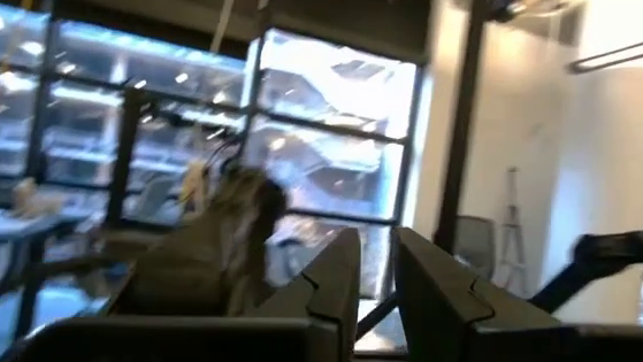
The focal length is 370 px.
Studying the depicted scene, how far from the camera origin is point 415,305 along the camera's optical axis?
3.20 inches

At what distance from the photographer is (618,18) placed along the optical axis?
113.94 inches

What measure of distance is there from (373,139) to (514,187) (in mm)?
1389

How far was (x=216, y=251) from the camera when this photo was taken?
292mm

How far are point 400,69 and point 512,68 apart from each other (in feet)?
3.361

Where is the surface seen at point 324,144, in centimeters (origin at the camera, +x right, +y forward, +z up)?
(3.6, 360.9, 35.5)

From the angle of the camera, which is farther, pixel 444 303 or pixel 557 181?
pixel 557 181

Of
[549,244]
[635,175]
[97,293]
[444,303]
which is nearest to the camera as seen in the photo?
[444,303]

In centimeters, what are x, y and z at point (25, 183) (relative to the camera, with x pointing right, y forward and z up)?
(-156.5, 200.6, -1.2)

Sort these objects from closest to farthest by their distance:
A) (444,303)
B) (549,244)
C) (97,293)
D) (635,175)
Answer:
(444,303)
(97,293)
(635,175)
(549,244)

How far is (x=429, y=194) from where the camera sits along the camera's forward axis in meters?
3.482

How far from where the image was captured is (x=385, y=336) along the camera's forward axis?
81.8cm

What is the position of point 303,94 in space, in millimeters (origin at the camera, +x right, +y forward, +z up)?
(-172, 3534, 816)

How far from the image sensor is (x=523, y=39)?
3.360 meters

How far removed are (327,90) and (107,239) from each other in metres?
2.861

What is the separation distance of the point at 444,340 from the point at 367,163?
3.645 metres

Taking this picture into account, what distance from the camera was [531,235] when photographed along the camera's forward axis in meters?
3.368

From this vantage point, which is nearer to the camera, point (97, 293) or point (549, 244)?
point (97, 293)

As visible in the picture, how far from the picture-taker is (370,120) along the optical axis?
3654 mm

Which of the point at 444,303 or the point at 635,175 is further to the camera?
the point at 635,175

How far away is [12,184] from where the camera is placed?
2.003 m

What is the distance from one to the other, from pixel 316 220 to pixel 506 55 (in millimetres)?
2344

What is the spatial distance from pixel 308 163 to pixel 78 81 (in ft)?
6.650
